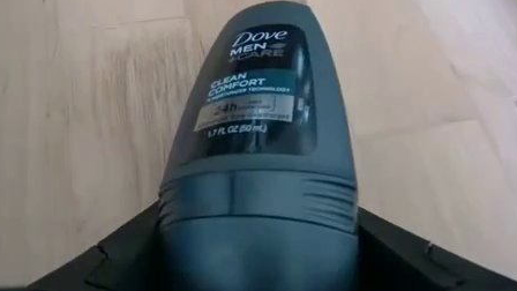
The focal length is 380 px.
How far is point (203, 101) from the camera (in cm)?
9.6
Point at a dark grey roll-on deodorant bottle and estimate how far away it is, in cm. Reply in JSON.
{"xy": [255, 171], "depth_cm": 7.6}
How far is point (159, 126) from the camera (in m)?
0.122
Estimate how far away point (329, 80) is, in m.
0.095
